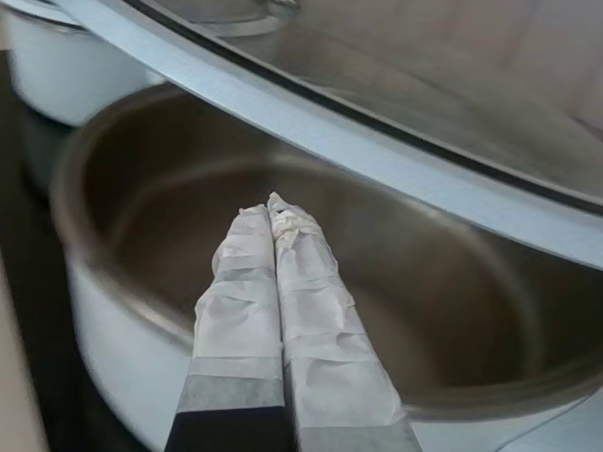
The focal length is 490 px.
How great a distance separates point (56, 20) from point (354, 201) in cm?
31.2

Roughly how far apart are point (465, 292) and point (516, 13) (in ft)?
0.87

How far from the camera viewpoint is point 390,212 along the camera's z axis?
0.40 m

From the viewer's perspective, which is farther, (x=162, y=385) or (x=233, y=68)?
(x=162, y=385)

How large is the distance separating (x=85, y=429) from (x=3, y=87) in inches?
18.44

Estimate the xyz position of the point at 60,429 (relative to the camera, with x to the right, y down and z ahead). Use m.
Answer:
(-0.130, 0.111, 0.243)

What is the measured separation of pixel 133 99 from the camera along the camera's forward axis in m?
0.33

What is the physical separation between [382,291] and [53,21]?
1.227 feet

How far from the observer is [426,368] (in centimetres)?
31.9

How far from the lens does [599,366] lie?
211 millimetres

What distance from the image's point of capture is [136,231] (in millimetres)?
345

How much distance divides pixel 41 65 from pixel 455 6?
16.25 inches

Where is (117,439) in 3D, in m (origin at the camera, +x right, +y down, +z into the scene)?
(-0.099, 0.115, 0.246)

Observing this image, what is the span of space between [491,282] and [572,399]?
150mm

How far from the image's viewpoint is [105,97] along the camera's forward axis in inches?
18.23

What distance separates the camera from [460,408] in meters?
0.18

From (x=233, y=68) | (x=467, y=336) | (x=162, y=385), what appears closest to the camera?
(x=233, y=68)

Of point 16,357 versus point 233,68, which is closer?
point 233,68

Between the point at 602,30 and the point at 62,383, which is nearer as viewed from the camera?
the point at 62,383

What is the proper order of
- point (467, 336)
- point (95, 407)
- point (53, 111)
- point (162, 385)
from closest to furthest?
point (162, 385)
point (95, 407)
point (467, 336)
point (53, 111)

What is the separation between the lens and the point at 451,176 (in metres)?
0.13

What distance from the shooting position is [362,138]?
4.87 inches

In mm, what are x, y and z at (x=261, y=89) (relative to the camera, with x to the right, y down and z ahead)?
(-11, -34, 124)
